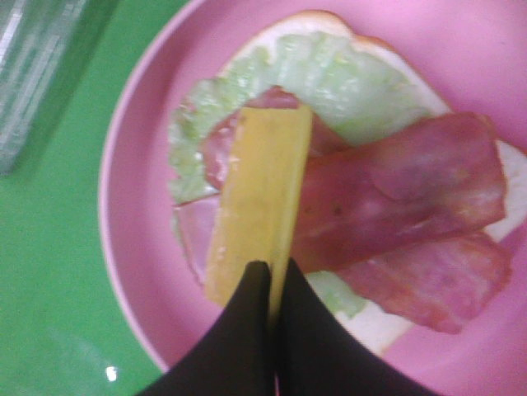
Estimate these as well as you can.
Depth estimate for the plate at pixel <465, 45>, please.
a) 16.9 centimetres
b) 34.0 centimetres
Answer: a)
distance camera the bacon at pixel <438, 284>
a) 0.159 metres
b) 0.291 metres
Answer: a)
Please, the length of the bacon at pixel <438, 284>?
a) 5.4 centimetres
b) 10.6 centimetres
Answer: a)
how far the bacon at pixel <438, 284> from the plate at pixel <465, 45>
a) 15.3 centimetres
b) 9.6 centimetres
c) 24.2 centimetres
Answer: b)
